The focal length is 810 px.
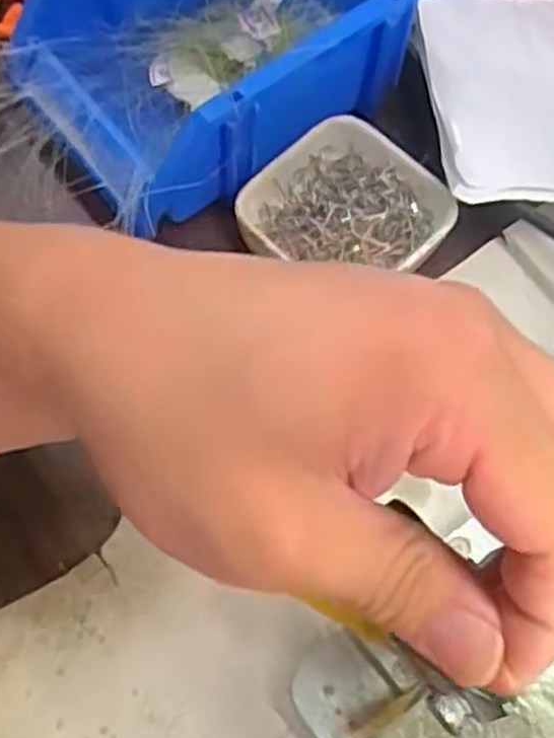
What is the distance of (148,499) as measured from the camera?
0.550 feet

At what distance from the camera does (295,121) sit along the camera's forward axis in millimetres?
380

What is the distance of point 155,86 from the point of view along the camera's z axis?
39.8 cm

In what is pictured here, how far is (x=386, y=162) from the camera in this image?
390 millimetres

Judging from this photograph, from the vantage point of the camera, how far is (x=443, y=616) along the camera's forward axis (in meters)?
0.18

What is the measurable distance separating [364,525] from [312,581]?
0.02 meters

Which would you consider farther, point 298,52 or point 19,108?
point 19,108

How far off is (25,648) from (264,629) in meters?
0.10

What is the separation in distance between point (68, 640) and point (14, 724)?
1.50 inches

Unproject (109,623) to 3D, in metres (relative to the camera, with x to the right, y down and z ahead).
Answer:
(-0.071, 0.108, 0.332)

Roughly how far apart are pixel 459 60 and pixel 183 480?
0.36 metres

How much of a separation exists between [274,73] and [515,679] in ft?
0.86

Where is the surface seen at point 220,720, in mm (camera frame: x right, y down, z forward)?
(-23, 144, 322)

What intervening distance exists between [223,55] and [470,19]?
14.6 cm

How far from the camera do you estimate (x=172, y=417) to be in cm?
16.2

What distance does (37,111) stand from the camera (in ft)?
1.24

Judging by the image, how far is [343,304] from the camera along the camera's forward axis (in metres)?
0.17

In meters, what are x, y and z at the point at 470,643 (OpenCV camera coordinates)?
(0.041, 0.060, 0.174)

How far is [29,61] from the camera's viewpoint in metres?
0.39
